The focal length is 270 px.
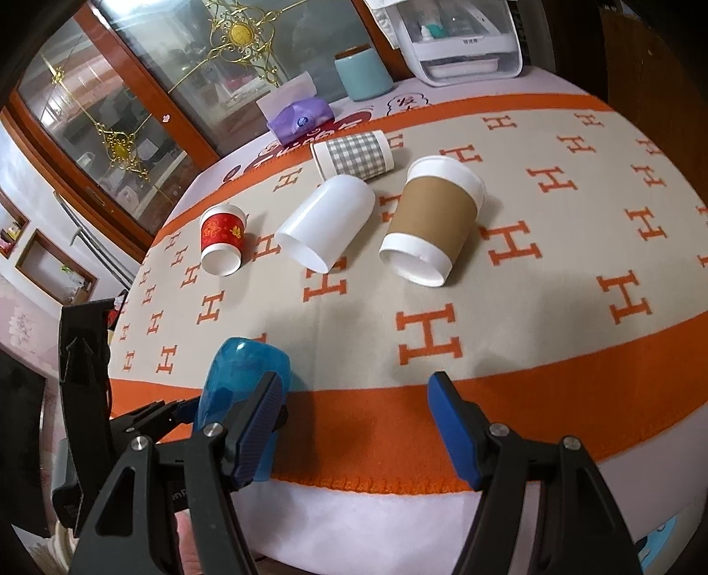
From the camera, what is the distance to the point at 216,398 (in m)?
0.166

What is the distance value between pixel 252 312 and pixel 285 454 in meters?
0.157

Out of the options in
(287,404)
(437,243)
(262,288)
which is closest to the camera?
(437,243)

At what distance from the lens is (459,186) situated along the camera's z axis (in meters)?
0.172

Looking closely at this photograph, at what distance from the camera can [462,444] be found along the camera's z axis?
78 mm

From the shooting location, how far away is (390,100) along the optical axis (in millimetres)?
458

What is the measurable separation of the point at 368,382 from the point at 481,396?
0.271ft

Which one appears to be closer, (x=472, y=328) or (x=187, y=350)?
(x=472, y=328)

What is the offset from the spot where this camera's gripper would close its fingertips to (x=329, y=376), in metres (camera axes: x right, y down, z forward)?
(-0.022, 0.021, 0.081)

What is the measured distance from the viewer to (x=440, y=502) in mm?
134

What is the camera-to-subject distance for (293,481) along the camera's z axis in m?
0.175

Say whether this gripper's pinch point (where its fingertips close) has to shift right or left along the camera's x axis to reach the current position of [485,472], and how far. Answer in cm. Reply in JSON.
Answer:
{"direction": "right", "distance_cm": 3.7}

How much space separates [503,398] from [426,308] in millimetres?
90

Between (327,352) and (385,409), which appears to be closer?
(385,409)

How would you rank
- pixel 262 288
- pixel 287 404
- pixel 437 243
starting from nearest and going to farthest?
1. pixel 437 243
2. pixel 287 404
3. pixel 262 288

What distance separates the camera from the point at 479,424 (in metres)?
0.080

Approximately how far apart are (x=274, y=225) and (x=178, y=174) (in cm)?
145.6

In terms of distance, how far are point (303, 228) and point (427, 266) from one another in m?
0.111

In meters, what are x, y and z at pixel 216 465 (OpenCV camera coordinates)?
(-0.041, 0.048, 0.062)

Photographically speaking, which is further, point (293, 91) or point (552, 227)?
point (293, 91)

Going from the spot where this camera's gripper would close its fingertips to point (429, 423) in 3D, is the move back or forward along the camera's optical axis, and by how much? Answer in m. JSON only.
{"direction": "forward", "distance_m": 0.035}

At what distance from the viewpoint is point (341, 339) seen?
223 millimetres

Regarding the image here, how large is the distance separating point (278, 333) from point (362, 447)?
135 mm

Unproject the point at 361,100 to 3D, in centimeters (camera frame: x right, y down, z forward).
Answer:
(1.5, -48.4, 51.0)

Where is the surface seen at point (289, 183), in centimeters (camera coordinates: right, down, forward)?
(-10.7, -19.7, 40.0)

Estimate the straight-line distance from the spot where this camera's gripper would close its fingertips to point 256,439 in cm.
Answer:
6.0

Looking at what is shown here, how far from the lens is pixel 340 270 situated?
0.261m
